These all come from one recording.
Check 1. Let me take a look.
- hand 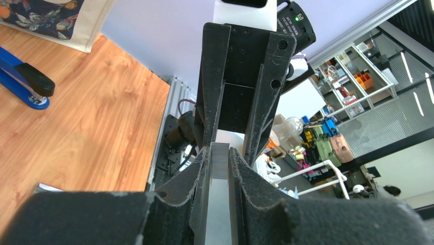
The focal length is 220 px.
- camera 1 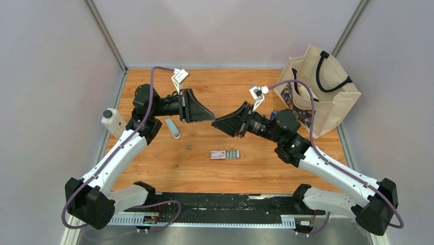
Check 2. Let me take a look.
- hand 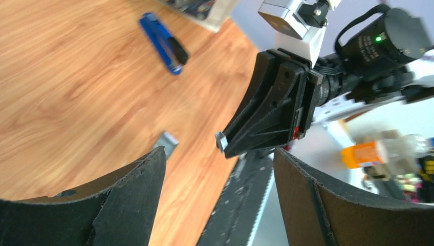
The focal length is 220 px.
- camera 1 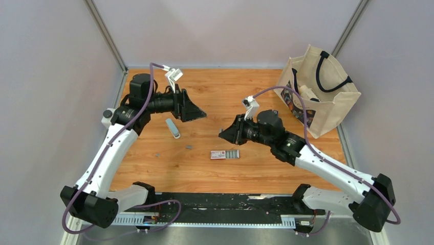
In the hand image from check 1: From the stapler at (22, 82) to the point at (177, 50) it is 48.0 cm.
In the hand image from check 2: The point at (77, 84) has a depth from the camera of 40.2 cm.
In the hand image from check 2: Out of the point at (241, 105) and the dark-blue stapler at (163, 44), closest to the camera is the point at (241, 105).
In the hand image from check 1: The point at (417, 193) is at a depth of 328.1 cm.
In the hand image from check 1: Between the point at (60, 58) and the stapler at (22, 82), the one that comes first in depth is the stapler at (22, 82).
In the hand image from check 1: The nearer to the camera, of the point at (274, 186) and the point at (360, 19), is the point at (274, 186).
